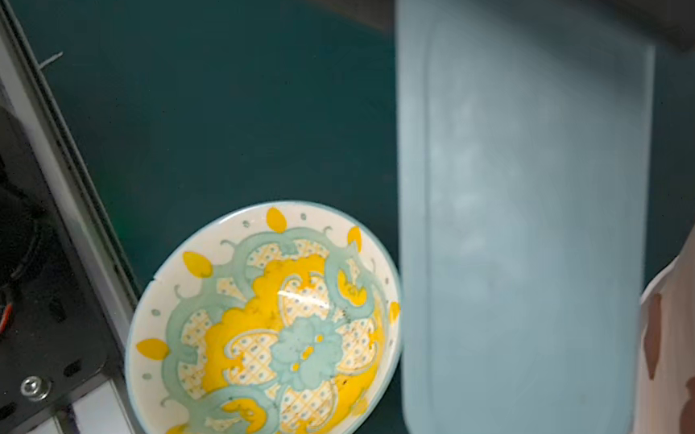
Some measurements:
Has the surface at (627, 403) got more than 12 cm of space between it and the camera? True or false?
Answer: False
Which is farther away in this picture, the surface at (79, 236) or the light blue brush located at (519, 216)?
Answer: The surface at (79, 236)
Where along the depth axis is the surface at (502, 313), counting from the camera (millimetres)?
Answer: Around 69 mm
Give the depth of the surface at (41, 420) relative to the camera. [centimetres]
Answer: Around 33.2 cm
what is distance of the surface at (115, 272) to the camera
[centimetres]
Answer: Around 37.4 cm
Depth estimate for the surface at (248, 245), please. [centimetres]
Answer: Around 31.4 cm
